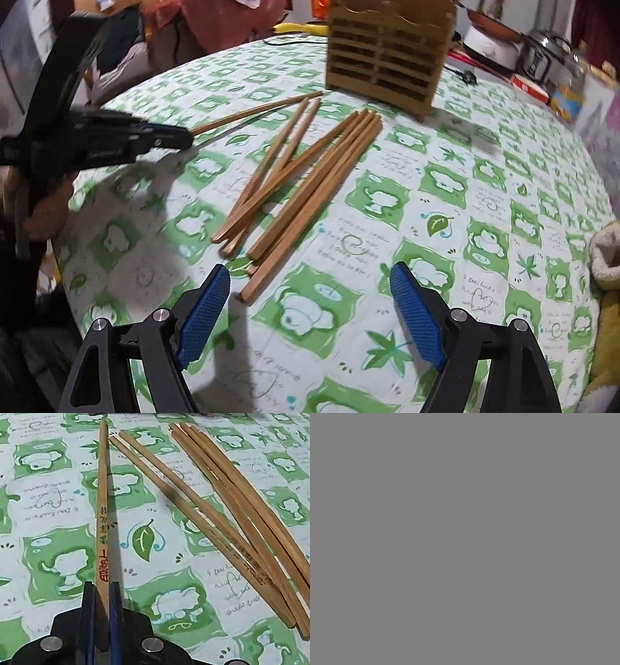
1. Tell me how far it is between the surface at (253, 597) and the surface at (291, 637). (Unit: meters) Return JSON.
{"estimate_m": 0.036}
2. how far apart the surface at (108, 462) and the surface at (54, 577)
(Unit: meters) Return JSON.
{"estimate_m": 0.104}
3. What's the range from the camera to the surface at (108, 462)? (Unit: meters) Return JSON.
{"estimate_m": 0.202}
